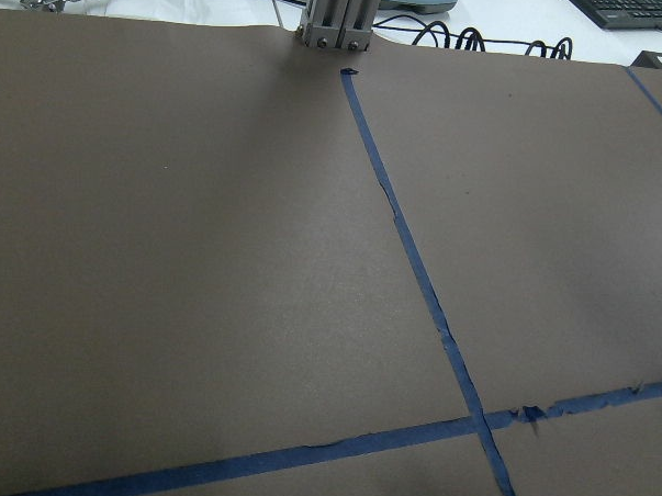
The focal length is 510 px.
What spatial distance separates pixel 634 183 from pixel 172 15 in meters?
0.560

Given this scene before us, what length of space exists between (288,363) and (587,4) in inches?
39.68

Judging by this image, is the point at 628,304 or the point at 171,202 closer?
the point at 171,202

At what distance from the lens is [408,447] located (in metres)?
0.290

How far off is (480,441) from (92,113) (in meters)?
0.355

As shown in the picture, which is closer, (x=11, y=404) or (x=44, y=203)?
(x=11, y=404)

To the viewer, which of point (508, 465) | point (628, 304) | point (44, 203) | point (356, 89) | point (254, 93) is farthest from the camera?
point (356, 89)

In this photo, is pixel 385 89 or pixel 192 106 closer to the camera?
pixel 192 106

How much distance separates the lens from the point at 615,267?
16.67 inches

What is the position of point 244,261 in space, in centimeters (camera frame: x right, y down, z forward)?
(-5.8, 0.9, 33.9)

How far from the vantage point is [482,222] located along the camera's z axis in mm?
417

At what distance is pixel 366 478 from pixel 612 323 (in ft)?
0.765

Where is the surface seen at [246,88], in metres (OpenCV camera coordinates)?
(-0.074, -0.140, 0.447)

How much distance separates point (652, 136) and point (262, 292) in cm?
49.3

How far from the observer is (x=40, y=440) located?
248 mm

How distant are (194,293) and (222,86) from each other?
0.685ft

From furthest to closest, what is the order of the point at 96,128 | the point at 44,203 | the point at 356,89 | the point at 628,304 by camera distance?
the point at 356,89
the point at 628,304
the point at 96,128
the point at 44,203

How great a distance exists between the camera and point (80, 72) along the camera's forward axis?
409mm

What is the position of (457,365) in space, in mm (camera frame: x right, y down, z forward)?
(82, 76, 330)

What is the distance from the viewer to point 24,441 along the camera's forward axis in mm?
246

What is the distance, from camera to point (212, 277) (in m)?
0.326

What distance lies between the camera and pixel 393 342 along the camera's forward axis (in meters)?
0.329

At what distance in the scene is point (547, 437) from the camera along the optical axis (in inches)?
12.39
